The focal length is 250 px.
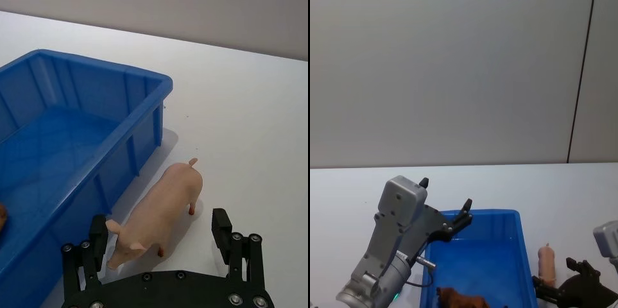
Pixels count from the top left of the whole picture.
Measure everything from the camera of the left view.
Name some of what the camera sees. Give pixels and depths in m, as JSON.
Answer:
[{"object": "pink pig doll", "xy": [169, 195], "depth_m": 0.178}, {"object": "white bench", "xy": [268, 128], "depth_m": 0.297}]

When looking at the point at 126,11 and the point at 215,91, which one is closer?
the point at 215,91

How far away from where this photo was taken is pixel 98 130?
29.5cm

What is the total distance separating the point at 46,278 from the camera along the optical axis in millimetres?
162

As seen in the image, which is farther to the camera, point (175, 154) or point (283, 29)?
point (283, 29)

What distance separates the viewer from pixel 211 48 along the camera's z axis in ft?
1.472

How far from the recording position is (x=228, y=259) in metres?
0.145

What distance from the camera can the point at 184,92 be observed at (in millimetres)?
358

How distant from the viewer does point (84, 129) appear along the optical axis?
297mm

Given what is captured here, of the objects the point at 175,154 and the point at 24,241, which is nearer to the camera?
the point at 24,241

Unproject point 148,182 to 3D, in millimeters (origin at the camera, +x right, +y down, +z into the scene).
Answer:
(-6, 28, 246)

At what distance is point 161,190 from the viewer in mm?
180

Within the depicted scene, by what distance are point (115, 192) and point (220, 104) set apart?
0.636ft

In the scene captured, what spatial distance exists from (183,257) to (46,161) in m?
0.167

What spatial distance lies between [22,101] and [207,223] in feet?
0.793

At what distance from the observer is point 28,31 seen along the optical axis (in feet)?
1.778

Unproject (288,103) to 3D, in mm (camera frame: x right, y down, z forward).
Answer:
(177, -66, 330)

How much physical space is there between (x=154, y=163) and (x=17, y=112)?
0.169 m
